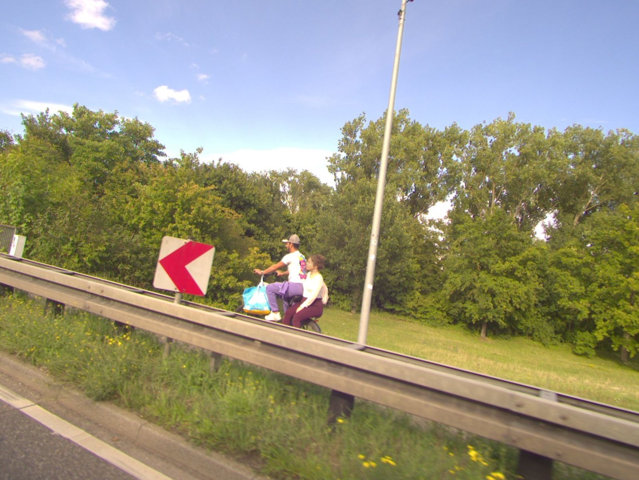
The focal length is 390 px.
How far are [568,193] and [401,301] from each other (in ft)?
122

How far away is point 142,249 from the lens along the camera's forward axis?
1525 centimetres

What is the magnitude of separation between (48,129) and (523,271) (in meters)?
36.5

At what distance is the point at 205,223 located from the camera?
16.7 meters

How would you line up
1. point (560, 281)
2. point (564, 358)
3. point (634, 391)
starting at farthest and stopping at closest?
point (560, 281) → point (564, 358) → point (634, 391)

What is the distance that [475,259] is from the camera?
36.1 meters

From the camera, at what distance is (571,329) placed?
4069cm

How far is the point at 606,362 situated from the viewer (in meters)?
35.0

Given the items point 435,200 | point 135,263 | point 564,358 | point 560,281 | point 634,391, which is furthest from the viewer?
point 435,200

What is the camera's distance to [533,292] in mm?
34792

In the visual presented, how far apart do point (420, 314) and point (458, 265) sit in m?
6.60

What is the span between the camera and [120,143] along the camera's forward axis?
2572 centimetres

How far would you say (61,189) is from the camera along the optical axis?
43.3 feet

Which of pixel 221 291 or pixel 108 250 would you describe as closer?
pixel 108 250

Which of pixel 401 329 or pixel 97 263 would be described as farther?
pixel 401 329

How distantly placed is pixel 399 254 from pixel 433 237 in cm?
797

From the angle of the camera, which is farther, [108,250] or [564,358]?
[564,358]

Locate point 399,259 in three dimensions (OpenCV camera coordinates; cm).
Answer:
(745, 178, 3642)

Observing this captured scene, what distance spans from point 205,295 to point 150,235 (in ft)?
42.0

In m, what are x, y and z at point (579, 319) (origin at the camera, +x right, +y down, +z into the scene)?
(26.12, 7.69, 38.81)

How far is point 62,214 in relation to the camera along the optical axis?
1277 centimetres

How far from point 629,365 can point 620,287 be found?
763cm

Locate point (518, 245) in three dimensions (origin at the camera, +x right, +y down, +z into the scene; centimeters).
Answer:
(1776, 47, 3481)
